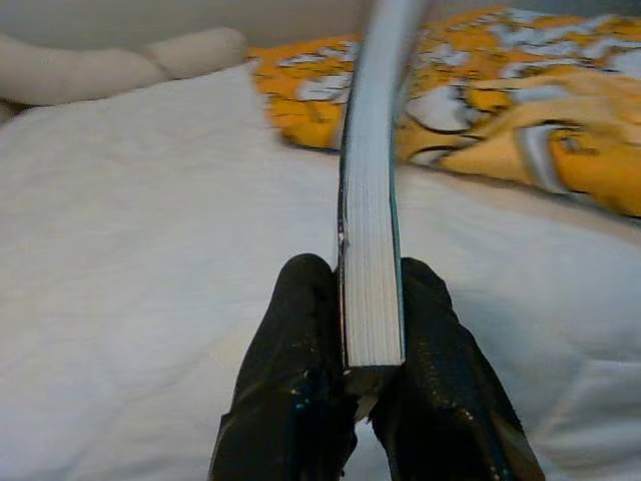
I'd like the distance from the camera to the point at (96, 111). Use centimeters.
99.2cm from the camera.
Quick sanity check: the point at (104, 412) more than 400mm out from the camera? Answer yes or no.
No.
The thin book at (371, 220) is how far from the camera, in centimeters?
Somewhere near 7.4cm.
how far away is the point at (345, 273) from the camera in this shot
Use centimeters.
I'd say 6.9cm.
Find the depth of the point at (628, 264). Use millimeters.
Its depth is about 355mm.
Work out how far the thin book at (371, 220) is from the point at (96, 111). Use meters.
1.113m or so.
